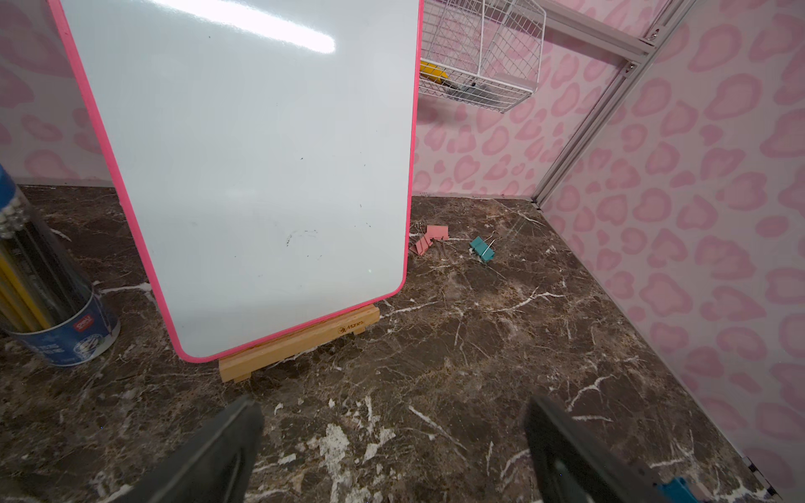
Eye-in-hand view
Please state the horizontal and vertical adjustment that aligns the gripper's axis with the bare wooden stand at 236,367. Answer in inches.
6.4 in to the left / 5.8 in down
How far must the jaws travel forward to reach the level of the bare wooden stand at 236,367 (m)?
about 0.148 m
